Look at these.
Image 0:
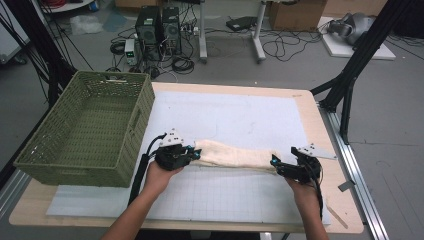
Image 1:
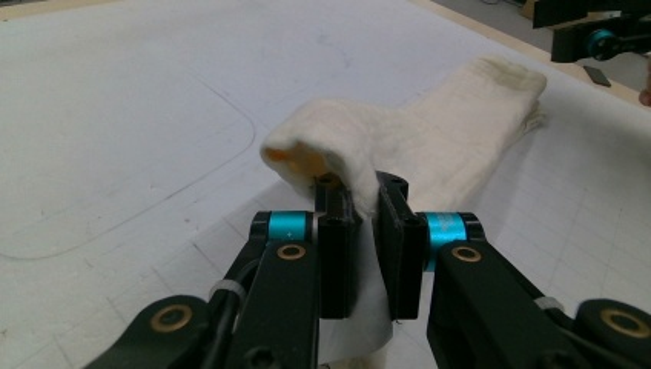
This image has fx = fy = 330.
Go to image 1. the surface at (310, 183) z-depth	0.113m
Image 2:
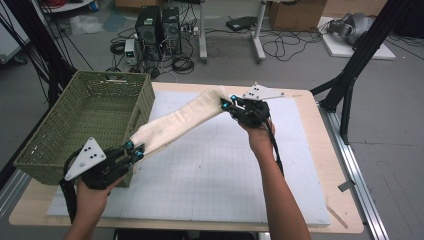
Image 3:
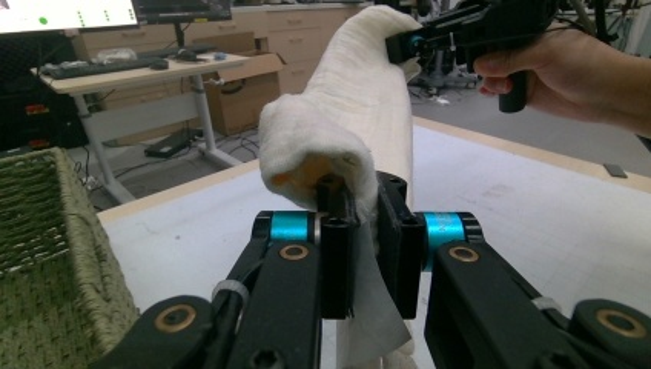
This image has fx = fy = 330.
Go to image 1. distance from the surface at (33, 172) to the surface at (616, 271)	0.325m
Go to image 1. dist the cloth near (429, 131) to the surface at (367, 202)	0.142m
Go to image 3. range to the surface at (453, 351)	0.068m
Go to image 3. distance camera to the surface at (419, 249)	0.081m
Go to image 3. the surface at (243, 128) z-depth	2.535m
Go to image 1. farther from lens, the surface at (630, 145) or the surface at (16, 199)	The surface at (630, 145)
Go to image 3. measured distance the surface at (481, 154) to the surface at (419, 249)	0.551m
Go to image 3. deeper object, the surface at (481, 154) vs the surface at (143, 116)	The surface at (143, 116)
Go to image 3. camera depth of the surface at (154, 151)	2.170m
